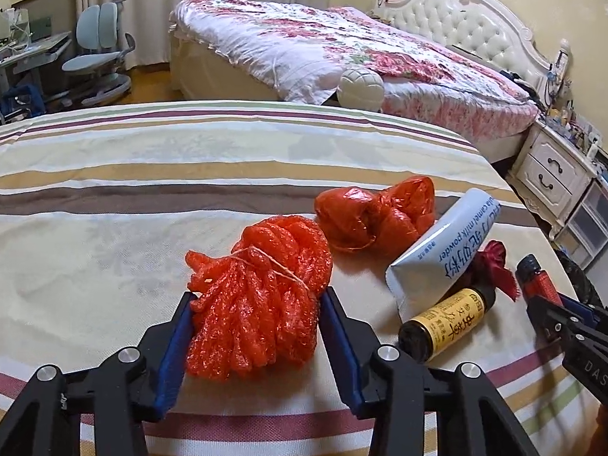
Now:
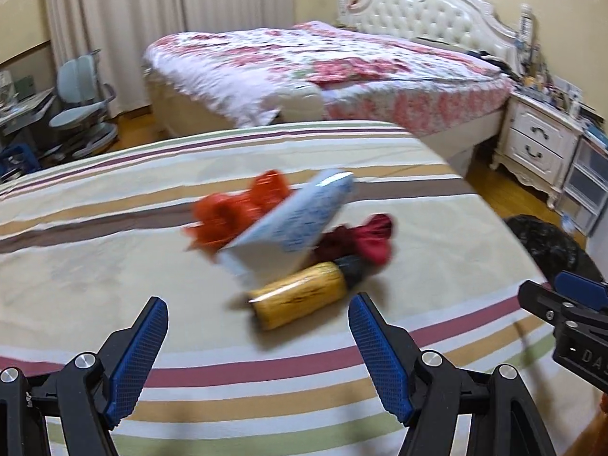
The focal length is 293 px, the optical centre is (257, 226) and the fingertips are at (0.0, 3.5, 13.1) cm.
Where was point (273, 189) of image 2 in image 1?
[427, 199]
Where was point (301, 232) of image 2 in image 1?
[460, 256]
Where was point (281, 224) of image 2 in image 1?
[447, 246]
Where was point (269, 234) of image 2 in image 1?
[436, 256]
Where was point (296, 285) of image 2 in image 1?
[457, 314]
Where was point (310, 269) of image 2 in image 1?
[460, 296]
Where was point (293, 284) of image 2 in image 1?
[454, 313]
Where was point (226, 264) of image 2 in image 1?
[389, 284]
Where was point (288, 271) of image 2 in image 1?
[440, 297]
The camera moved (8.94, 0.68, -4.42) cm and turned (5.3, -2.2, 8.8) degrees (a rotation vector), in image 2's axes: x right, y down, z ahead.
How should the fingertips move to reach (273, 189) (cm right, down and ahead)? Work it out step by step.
Match in image 1: (427, 199)
Lens distortion: too large to triangulate
Depth by eye ≈ 18.9 cm
Right of the camera = (x − centre x) × depth / focal length = (273 − 257) × 18.9 / 293 = 1.0 cm
Down from the camera = (y − centre y) × depth / focal length = (189 − 226) × 18.9 / 293 = -2.4 cm
From the fingertips = (right, down, depth) − fingertips = (1.0, -2.4, 18.9) − (0.0, 3.5, 13.1) = (1.0, -5.9, 5.8) cm
Would closing now pinch that exact spot? no
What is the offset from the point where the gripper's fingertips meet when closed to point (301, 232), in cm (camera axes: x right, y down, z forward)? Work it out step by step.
Match in image 1: (460, 256)
Lens distortion: too large to triangulate
Depth by eye ≈ 16.6 cm
Right of the camera = (x − centre x) × depth / focal length = (301 − 257) × 16.6 / 293 = 2.5 cm
Down from the camera = (y − centre y) × depth / focal length = (232 − 226) × 16.6 / 293 = 0.3 cm
From the fingertips = (right, down, depth) − fingertips = (2.5, 0.3, 16.6) − (0.0, 3.5, 13.1) = (2.5, -3.2, 3.5) cm
Would closing now pinch that exact spot? no
